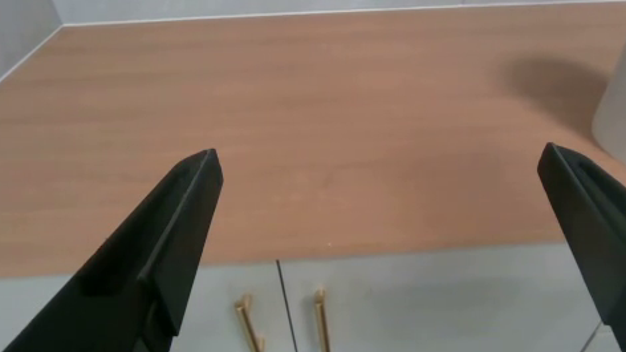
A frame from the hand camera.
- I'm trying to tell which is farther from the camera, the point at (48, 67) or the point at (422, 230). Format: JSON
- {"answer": "point at (48, 67)"}
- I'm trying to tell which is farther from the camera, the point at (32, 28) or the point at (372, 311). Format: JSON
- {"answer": "point at (32, 28)"}
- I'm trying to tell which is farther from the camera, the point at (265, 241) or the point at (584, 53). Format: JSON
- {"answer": "point at (584, 53)"}
